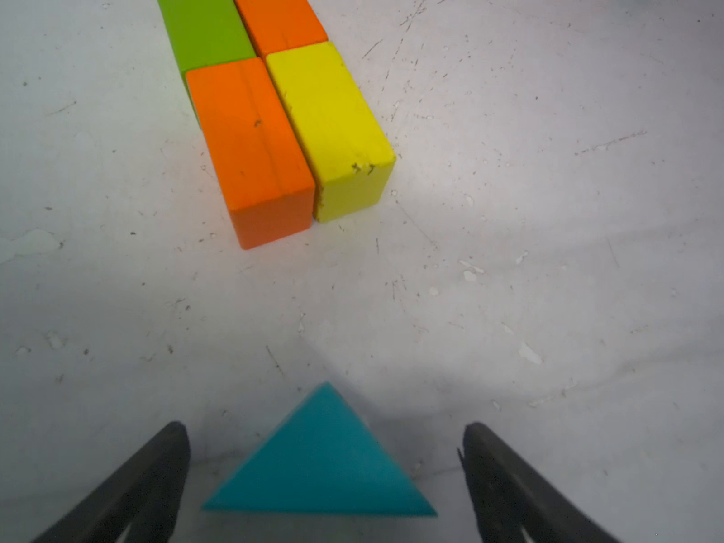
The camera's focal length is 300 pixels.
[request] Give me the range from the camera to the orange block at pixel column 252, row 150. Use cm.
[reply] 10.0
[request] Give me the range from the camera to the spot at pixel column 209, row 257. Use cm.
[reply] 11.6
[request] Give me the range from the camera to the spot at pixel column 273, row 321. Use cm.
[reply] 11.3
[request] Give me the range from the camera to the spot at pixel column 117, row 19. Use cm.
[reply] 14.4
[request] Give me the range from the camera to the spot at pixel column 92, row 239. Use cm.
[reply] 10.8
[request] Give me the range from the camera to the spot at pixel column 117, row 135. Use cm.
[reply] 12.4
